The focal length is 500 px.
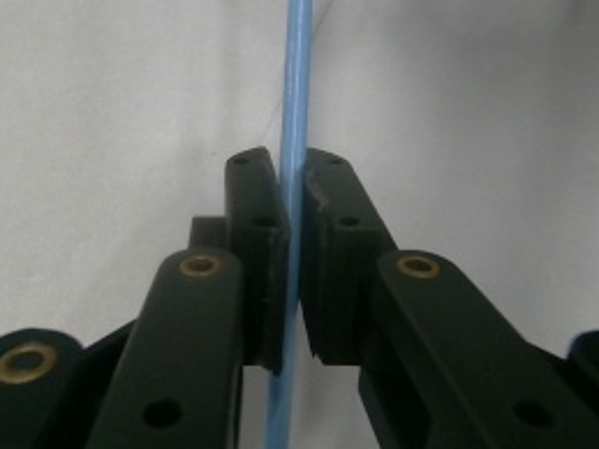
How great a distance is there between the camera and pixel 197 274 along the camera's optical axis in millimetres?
72

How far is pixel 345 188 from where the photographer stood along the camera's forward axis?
3.63 inches

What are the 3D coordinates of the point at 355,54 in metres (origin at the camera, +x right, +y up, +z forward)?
(0.014, 0.044, 0.134)

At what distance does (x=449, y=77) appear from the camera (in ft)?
0.451

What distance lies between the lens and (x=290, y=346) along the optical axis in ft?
0.297

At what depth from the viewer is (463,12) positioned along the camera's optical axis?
144 mm

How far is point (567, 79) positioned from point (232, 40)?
9.2 cm

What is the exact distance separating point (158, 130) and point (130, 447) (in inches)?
3.41

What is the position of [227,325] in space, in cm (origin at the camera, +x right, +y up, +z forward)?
(-0.9, -1.3, 6.2)

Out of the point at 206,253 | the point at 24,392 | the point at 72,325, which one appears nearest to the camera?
the point at 24,392

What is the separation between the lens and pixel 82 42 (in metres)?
0.119

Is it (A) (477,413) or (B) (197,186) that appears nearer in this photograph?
(A) (477,413)

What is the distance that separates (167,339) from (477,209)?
93 mm

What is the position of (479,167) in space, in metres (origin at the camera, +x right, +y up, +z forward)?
(0.045, 0.014, 0.132)

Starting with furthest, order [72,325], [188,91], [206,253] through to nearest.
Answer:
[188,91]
[72,325]
[206,253]

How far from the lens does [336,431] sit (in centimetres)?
10.7

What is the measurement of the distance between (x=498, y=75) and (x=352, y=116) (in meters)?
0.044

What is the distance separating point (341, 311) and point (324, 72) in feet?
0.234

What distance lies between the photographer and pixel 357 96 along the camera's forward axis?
0.427 feet

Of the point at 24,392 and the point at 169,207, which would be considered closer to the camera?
the point at 24,392

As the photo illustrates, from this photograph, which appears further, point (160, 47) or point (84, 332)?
point (160, 47)

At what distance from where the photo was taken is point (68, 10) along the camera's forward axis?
12.1cm
